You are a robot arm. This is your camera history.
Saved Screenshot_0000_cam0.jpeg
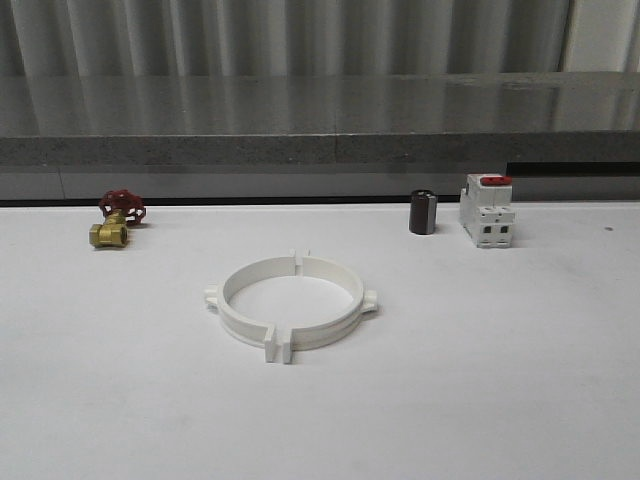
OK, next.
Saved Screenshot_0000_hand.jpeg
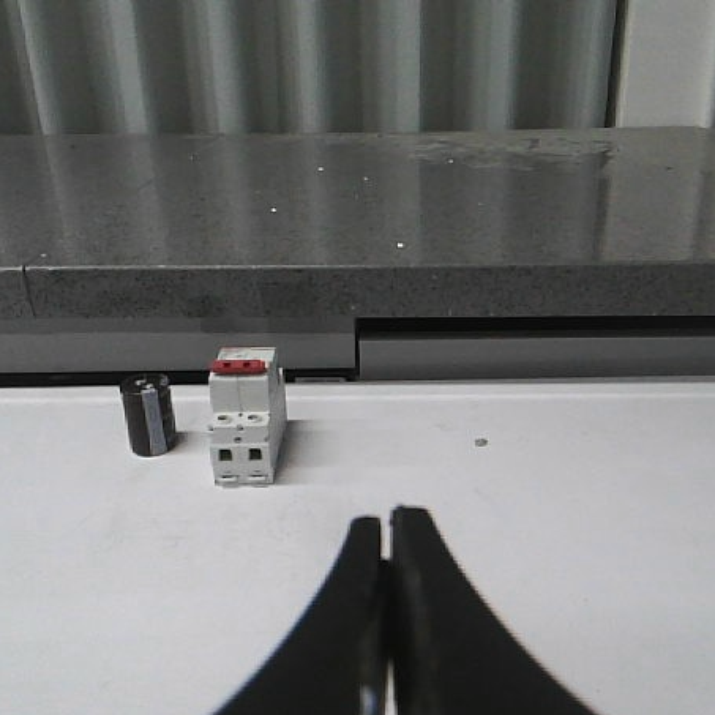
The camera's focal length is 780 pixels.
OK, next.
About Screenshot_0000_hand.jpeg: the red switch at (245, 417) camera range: 0.445 meters
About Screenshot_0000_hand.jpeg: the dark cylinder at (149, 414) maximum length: 0.051 meters
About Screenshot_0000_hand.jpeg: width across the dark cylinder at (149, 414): 0.029 meters
